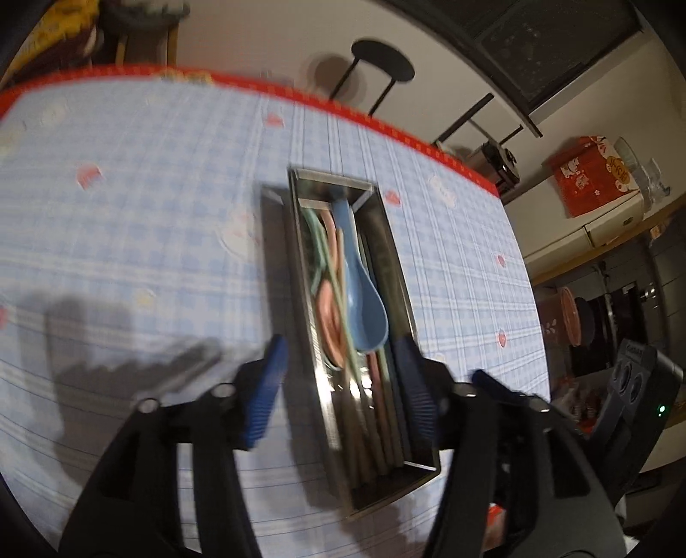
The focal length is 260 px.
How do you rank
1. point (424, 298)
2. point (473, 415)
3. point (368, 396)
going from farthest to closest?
point (424, 298) → point (368, 396) → point (473, 415)

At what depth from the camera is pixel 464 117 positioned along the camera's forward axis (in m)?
1.10

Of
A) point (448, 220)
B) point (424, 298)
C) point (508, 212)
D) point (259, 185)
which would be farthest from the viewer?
point (508, 212)

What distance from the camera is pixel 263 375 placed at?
0.288 ft

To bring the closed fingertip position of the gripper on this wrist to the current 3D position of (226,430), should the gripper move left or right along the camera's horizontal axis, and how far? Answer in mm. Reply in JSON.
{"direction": "left", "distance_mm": 33}

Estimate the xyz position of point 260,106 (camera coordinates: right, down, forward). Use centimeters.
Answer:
(-10.6, -21.6, 27.5)

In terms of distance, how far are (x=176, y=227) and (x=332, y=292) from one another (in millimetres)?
138

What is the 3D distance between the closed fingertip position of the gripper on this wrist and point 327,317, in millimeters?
61

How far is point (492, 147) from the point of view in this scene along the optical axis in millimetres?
1018

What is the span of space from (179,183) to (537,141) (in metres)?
1.87

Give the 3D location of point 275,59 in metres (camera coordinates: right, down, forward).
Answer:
(-0.273, -0.860, 0.767)

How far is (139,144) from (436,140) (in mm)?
1452

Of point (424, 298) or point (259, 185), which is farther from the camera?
point (424, 298)

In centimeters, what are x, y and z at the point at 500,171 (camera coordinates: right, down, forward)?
(73.4, -48.7, 100.5)

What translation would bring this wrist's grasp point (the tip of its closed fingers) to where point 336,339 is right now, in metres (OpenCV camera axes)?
(-0.005, 0.012, 0.061)

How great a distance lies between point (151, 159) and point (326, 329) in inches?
8.88

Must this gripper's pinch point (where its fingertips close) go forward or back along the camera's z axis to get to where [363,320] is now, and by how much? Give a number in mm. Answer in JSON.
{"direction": "forward", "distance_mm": 77}

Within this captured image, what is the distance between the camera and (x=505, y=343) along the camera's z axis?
1.123 feet

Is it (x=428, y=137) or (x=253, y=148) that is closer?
(x=253, y=148)

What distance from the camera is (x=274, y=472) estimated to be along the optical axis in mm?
148

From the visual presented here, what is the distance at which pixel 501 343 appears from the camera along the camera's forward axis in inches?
13.20

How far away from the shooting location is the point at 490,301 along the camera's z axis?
355 mm

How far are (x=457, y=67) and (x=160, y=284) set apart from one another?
1.32 metres

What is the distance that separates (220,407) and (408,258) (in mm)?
260

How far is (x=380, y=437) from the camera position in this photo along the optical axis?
7.83 inches

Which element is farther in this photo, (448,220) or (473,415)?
(448,220)

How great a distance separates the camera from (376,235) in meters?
0.24
